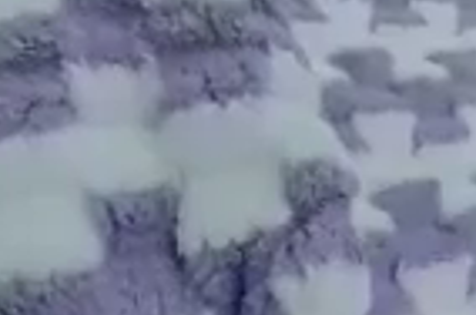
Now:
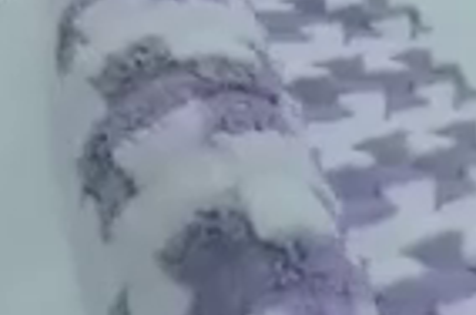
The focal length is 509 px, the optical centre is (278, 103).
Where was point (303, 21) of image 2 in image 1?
out of view
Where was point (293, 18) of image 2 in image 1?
out of view
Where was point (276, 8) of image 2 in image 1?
out of view
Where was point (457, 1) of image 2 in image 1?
out of view
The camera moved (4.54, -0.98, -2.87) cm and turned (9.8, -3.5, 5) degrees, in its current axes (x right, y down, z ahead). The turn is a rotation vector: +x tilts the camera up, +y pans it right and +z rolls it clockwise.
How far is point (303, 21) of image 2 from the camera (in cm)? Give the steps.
Match in image 1: out of view, so can't triangulate
Depth ≈ 31.0 cm
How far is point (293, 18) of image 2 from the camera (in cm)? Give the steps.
Match in image 1: out of view, so can't triangulate
Depth ≈ 30.9 cm
